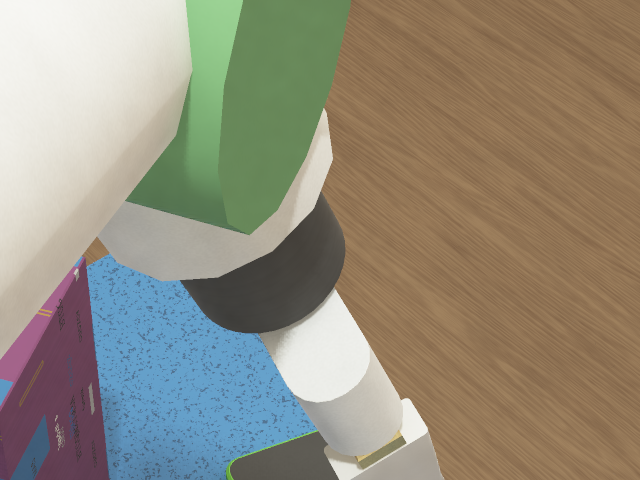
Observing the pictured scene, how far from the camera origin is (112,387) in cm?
90.5

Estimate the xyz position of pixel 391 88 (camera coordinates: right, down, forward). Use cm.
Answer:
(9.5, -20.1, 220.9)

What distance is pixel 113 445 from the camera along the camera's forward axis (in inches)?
34.54

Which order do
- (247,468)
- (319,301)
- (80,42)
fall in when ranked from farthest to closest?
(247,468) → (319,301) → (80,42)

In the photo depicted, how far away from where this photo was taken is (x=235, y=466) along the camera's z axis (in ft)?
2.820

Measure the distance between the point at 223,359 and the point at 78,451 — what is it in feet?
0.549

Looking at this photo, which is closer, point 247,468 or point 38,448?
point 38,448

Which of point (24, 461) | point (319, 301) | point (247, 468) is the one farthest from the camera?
point (247, 468)

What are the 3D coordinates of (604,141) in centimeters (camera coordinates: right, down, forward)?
(36.7, -12.7, 214.5)

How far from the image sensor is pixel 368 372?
0.438 m

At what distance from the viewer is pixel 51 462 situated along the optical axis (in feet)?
2.401

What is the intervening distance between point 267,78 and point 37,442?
395 millimetres

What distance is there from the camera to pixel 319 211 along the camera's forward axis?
436mm

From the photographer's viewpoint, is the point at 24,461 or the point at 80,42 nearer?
the point at 80,42

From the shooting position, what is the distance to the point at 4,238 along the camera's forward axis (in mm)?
224

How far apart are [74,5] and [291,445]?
0.616 metres

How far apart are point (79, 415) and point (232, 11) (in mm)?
464

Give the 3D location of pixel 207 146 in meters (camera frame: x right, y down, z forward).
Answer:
(-0.022, -0.019, 0.329)

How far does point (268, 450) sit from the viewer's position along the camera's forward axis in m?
0.867

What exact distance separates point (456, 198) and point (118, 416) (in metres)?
1.213

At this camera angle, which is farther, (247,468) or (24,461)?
(247,468)

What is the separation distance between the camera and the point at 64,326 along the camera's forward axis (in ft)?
2.324

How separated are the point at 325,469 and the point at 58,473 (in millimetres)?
166
